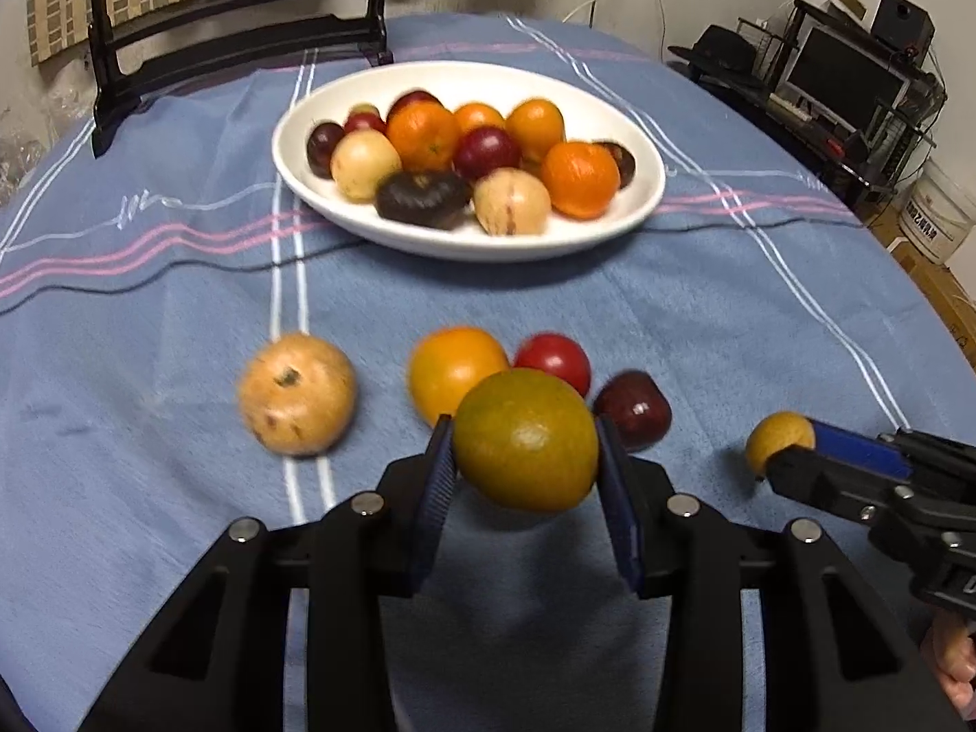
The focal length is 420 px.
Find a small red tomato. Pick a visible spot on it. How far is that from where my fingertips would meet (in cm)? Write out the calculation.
Where the fingertips would meet: pixel (522, 426), depth: about 13.1 cm
Small red tomato: pixel (551, 353), depth: about 15.4 cm
Forward = object depth - fingertip depth = 15.4 - 13.1 = 2.3 cm
Right of the fingertips: about 1.1 cm
Down from the fingertips: about -2.1 cm
Straight-line distance = sqrt(forward^2 + right^2 + down^2) = sqrt(2.3^2 + 1.1^2 + (-2.1)^2) = 3.3 cm
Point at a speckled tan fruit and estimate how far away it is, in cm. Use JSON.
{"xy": [296, 391], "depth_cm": 12.5}
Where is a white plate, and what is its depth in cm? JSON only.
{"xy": [456, 84], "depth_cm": 32.0}
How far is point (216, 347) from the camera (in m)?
0.15
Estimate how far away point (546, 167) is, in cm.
22.5
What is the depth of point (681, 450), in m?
0.16
